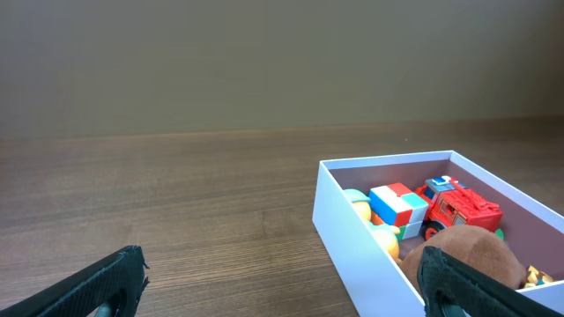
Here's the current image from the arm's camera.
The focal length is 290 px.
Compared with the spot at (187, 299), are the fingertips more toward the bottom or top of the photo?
The fingertips are closer to the top edge than the spot at (187, 299).
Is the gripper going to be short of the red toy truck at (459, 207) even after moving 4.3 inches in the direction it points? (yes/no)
yes
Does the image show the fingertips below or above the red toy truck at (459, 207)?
The fingertips appear below the red toy truck at (459, 207) in the image.
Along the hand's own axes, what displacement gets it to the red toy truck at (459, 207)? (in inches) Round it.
In the end effector's own frame, reaching the red toy truck at (459, 207) takes a move of 8 inches to the right, 4 inches down and 7 inches forward.
